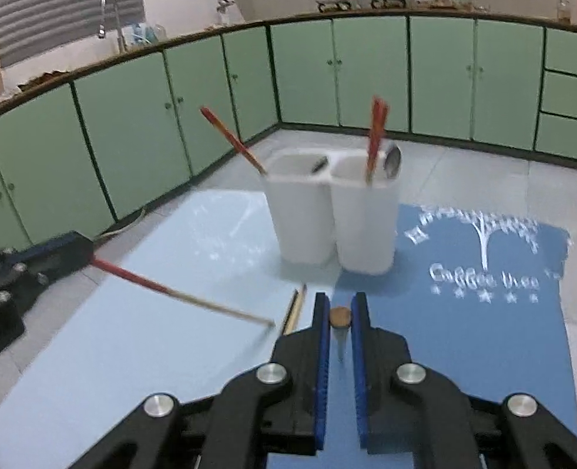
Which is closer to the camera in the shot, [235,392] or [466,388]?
[235,392]

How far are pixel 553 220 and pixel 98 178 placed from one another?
1.966 m

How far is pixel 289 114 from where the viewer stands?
2381mm

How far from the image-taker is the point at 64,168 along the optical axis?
1.301 metres

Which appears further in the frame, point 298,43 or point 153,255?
point 298,43

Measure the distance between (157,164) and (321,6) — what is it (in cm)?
144.6

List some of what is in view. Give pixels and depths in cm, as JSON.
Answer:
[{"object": "plain wooden chopstick", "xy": [339, 318], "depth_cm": 12.2}]

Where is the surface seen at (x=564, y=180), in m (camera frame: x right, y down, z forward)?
(1.372, -0.261, 1.400)

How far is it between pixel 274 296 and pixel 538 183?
159.7 cm

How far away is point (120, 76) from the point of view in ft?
4.505

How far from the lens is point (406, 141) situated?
200.4 centimetres

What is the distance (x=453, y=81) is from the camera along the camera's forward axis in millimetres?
1642

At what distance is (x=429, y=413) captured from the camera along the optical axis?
0.064 meters

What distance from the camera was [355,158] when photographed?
15.50 inches

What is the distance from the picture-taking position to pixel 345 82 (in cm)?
201.4

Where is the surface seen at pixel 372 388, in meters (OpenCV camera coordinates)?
(0.019, 0.036, 0.077)

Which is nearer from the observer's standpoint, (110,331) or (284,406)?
(284,406)

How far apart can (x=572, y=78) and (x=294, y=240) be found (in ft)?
5.784
